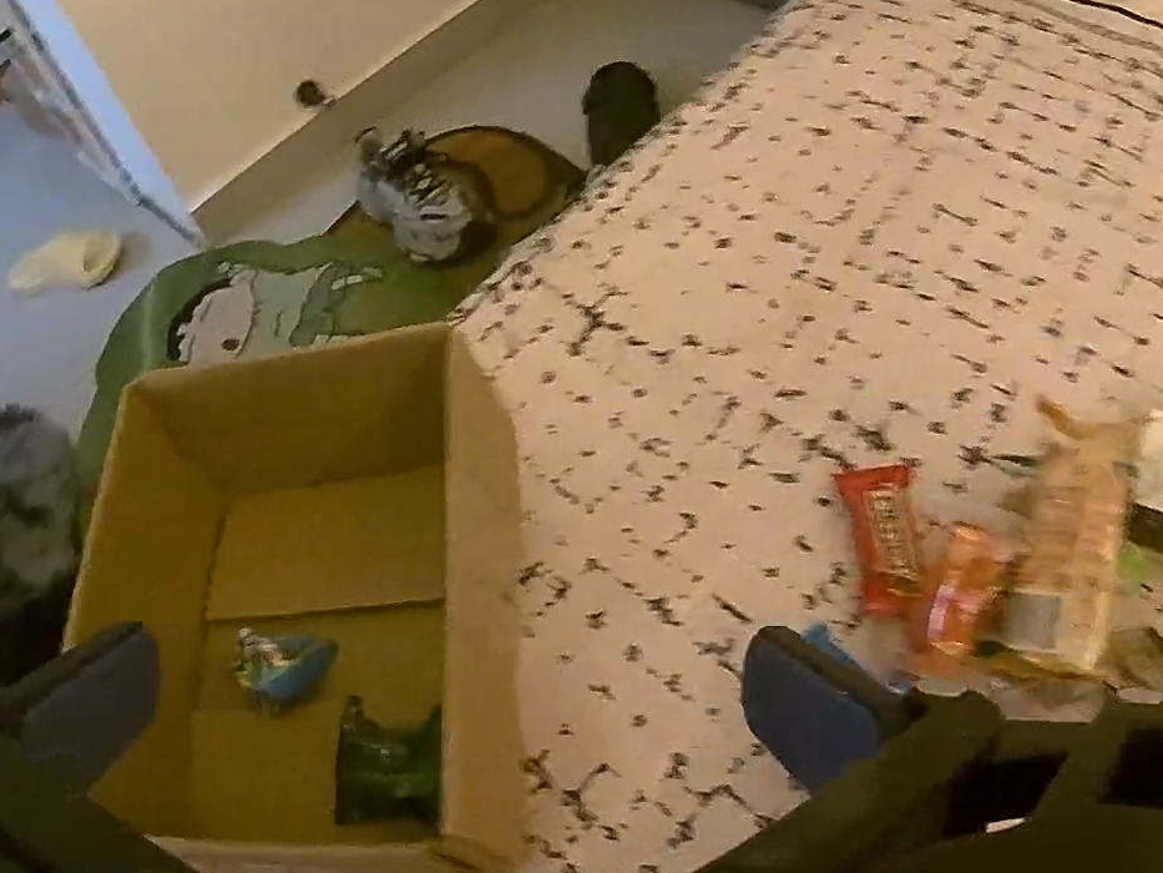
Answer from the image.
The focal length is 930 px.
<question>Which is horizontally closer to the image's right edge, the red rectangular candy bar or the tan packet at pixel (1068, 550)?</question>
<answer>the tan packet</answer>
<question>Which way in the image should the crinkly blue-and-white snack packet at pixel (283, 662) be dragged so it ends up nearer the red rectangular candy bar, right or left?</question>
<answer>right</answer>
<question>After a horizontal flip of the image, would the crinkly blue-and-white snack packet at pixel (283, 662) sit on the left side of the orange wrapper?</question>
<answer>no</answer>
